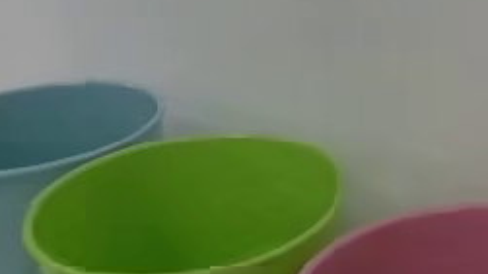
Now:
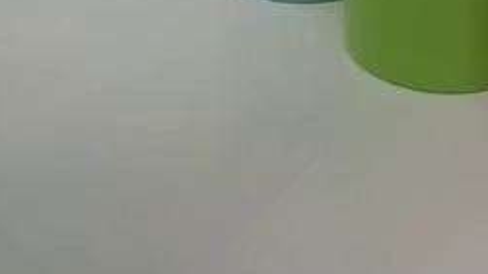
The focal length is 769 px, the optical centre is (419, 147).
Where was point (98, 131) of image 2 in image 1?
out of view
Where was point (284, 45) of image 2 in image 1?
out of view
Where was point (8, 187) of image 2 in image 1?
out of view
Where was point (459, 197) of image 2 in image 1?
out of view
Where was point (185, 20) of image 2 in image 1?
out of view
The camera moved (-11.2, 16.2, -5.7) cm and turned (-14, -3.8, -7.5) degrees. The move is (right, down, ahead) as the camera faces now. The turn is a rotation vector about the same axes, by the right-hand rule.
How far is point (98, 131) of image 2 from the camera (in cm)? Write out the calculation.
In image 1: out of view, so can't triangulate
Estimated depth ≈ 48.6 cm
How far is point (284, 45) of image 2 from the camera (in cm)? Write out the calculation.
In image 1: out of view, so can't triangulate
Estimated depth ≈ 58.1 cm
